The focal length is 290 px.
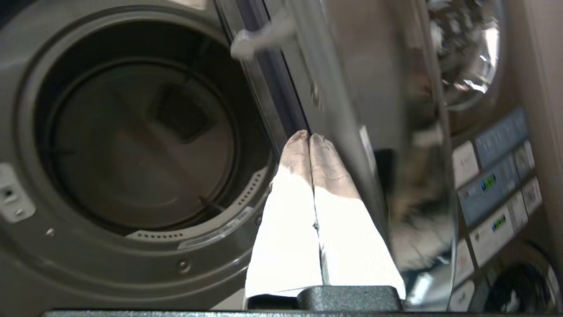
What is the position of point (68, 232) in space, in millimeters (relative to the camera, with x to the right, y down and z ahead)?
(-329, 110, 441)

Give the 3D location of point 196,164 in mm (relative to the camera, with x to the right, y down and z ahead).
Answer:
(-287, 8, 968)

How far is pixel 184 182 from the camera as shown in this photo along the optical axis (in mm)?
1014

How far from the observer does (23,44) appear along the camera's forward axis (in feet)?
1.276

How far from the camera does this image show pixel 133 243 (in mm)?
493

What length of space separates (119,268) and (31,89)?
11.69 inches

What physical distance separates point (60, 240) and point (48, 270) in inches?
1.71

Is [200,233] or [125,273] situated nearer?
[125,273]

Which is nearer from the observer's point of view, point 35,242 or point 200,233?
point 35,242

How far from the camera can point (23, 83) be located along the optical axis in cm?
39.2

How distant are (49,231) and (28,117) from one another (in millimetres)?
169

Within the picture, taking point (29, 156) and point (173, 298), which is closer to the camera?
point (29, 156)

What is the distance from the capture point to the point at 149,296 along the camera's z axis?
1.552ft

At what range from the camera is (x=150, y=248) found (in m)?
0.504

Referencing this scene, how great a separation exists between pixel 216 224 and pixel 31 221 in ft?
0.913

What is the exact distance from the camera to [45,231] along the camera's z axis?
42.5 centimetres

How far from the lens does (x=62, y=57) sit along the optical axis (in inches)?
16.21
